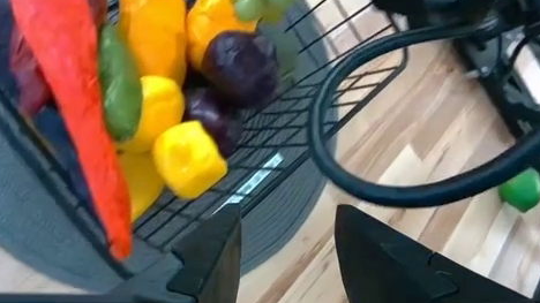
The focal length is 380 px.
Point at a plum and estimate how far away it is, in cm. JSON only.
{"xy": [239, 63], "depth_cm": 27.8}
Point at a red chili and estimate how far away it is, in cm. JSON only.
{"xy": [52, 12], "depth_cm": 17.9}
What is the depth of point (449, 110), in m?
0.528
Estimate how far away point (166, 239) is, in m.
0.317
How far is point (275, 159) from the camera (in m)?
0.379
